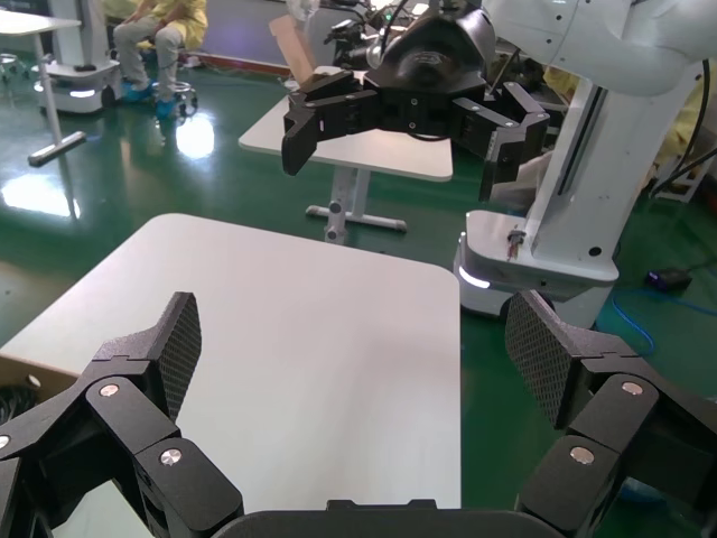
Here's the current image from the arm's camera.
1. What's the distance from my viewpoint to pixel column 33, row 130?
312.9 cm
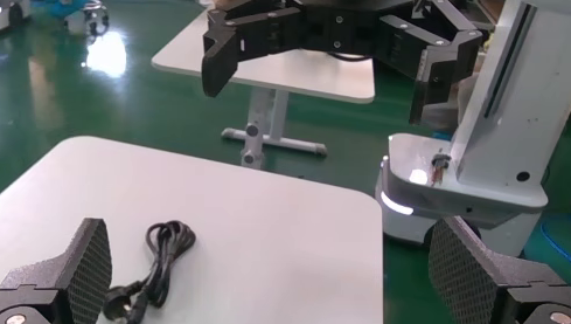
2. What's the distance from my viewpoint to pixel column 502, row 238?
192.4 cm
